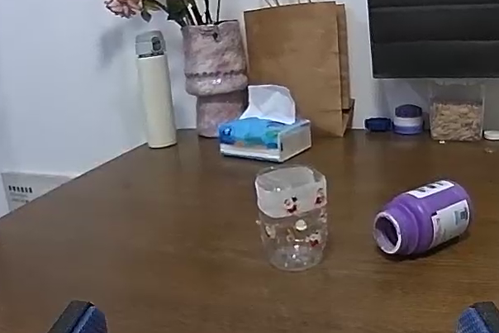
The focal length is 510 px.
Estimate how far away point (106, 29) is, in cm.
120.2
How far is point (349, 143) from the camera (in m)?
0.936
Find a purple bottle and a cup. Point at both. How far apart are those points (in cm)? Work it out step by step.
Purple bottle: at (434, 214), depth ≈ 47.9 cm
Cup: at (292, 195), depth ≈ 46.3 cm
Gap across the image ≈ 14.2 cm
Depth gap = 47.9 − 46.3 = 1.6 cm
Distance = √(gap across the image² + depth gap²) = √(14.2² + 1.6²) = 14.3 cm
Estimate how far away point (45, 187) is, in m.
1.450
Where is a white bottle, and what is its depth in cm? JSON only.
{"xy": [154, 76], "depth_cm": 97.4}
